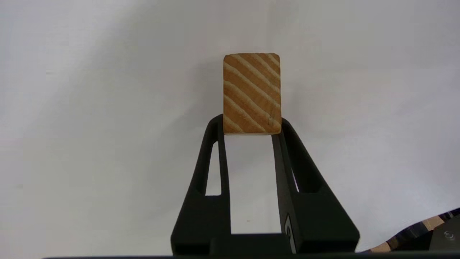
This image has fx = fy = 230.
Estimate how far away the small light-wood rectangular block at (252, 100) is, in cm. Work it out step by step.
Physical size ~ 3.4 cm
Edges: (252, 53), (252, 134)
Apparent size = 134 - 53 = 81 px
Distance = focal length * physical size / apparent size = 230 * 3.4 / 81 = 9.7 cm
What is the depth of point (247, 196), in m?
0.222
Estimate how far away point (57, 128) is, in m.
0.165
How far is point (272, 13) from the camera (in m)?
0.126
